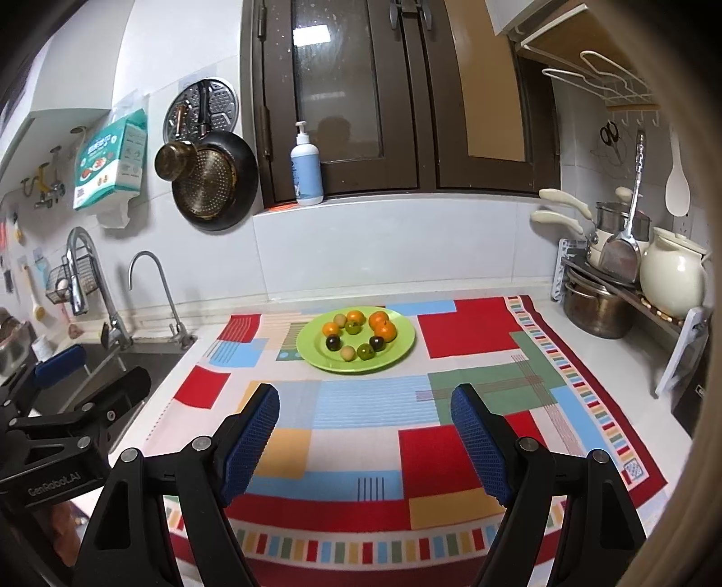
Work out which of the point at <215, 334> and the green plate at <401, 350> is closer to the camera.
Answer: the green plate at <401, 350>
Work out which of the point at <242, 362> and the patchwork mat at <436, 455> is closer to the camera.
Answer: the patchwork mat at <436, 455>
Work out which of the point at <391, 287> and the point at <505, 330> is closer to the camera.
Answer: the point at <505, 330>
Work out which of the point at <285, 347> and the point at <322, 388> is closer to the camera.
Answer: the point at <322, 388>
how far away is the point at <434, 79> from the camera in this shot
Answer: 45.0 centimetres
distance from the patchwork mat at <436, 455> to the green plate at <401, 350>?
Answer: 20.4 centimetres
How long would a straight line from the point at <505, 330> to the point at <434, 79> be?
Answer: 57.7 centimetres
